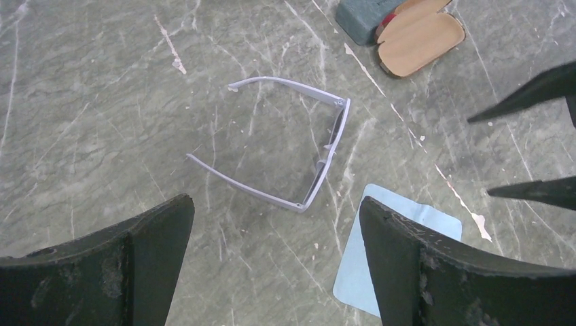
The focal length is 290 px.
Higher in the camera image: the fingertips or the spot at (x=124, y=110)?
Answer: The spot at (x=124, y=110) is higher in the camera image.
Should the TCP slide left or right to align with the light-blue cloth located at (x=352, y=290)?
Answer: From what I can see, right.
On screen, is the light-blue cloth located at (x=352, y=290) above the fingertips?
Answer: No.
